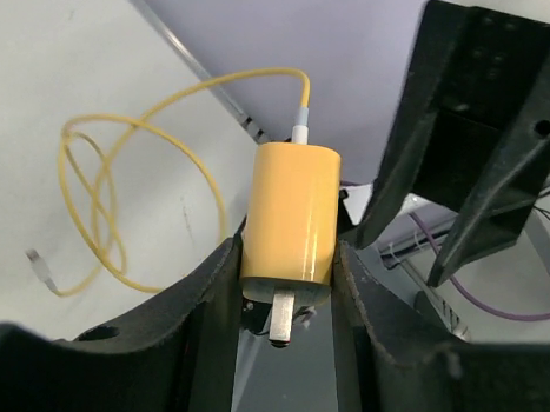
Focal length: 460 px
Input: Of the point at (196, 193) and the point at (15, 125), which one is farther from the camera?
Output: point at (196, 193)
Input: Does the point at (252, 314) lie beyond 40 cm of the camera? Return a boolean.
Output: True
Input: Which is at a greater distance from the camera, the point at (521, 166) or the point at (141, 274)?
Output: point at (141, 274)
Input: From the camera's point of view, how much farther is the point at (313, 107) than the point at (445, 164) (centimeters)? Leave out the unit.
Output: 55.6
